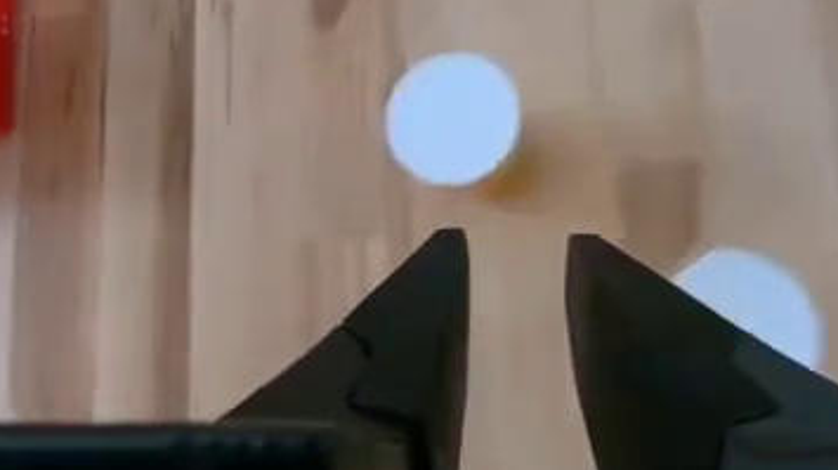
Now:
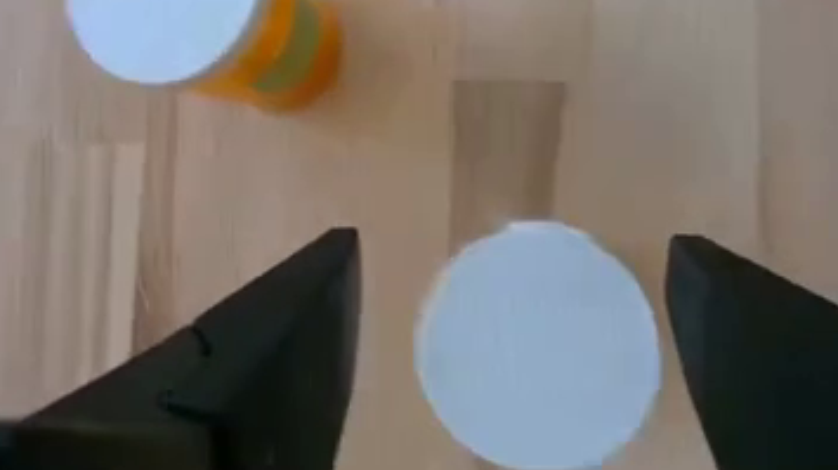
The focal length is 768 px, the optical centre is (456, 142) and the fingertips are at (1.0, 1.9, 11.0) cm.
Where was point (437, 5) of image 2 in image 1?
[597, 115]
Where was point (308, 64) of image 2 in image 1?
[513, 164]
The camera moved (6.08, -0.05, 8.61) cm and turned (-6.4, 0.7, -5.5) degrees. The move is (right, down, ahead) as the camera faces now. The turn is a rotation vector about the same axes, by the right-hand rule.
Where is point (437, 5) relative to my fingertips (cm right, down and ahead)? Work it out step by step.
Match in image 1: (597, 115)
Lens distortion: small
With the camera's turn undone = (597, 115) rotated by (6.4, -0.7, 5.5) degrees = (595, 42)
Parallax in x = 595 - 437 = 158 px
Pixels from centre = 595 - 456 = 139 px
Depth = (focal length * move right - pixels from centre * move ahead) / parallax = (768 * 6.08 - 139 * 8.61) / 158 = (4669.44 - 1196.79) / 158 = 3472.65 / 158 = 22.0 cm
Right of the camera = (x - centre x) * depth / focal length = (437 - 456) * 22.0 / 768 = -0.5 cm
Down from the camera = (y - centre y) * depth / focal length = (5 - 142) * 22.0 / 768 = -3.9 cm
From the fingertips = (right, down, depth) - fingertips = (-0.5, -3.9, 22.0) - (1.0, 1.9, 11.0) = (-1.5, -5.8, 11.0) cm
Between the fingers? no
